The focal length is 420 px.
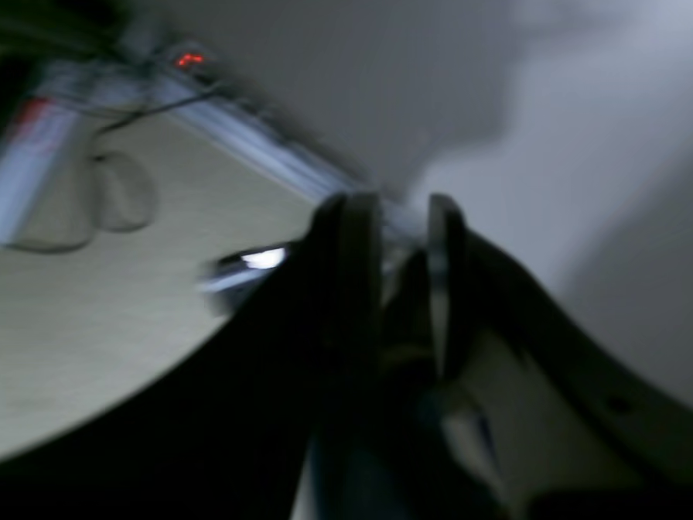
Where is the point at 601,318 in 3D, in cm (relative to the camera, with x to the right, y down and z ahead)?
(15.4, 3.5, 23.8)

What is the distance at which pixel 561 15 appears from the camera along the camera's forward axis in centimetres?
17.5

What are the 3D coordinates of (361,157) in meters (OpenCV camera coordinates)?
(0.007, -0.043, 0.179)

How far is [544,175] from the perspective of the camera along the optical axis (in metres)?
0.198

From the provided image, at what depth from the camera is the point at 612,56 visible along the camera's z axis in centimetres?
18.5

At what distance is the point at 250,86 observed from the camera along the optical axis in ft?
0.534

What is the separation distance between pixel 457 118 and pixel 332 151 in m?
0.058

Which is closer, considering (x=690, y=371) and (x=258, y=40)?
(x=258, y=40)

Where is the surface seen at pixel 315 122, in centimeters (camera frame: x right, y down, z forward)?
(-1.1, -5.4, 17.1)

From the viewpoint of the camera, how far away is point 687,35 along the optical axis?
0.189 metres

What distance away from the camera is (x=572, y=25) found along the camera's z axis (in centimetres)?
17.7

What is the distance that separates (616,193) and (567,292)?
2.35 inches

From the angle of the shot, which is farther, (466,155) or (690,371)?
(690,371)

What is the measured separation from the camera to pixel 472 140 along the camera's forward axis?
0.186m

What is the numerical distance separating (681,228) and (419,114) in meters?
0.179

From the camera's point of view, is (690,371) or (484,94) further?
(690,371)

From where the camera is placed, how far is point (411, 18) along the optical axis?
0.536ft

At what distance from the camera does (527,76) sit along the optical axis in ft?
0.595

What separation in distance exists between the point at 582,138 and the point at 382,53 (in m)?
0.108

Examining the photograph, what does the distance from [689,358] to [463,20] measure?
0.276 m

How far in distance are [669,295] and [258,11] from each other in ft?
0.899
